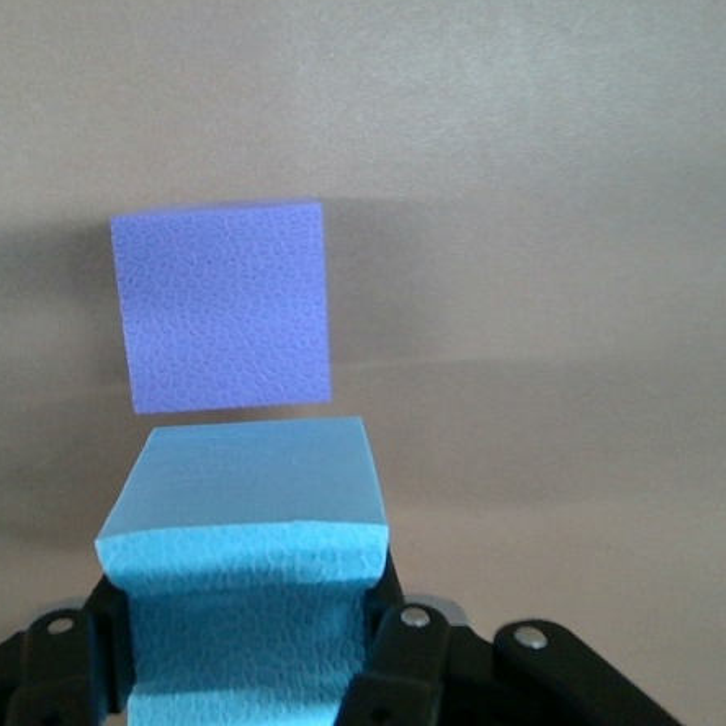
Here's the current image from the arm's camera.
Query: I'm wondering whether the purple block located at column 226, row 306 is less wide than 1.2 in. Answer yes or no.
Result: No
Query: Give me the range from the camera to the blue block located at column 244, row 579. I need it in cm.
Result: The blue block located at column 244, row 579 has a depth from the camera of 12.9 cm.
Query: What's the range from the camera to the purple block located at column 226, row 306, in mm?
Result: Along the camera's viewing axis, the purple block located at column 226, row 306 is 180 mm out.
